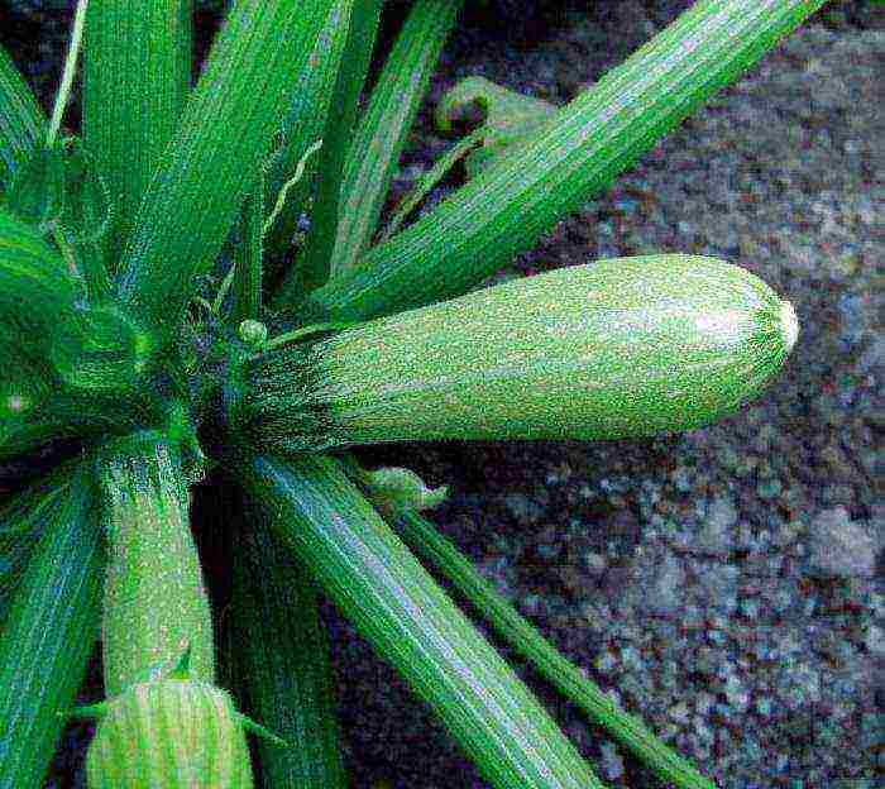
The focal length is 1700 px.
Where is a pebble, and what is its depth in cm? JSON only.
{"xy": [841, 546], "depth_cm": 62.5}
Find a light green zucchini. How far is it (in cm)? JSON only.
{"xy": [537, 362], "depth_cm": 49.2}
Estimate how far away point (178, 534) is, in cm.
48.9
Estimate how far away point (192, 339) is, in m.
0.536
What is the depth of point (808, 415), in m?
0.640
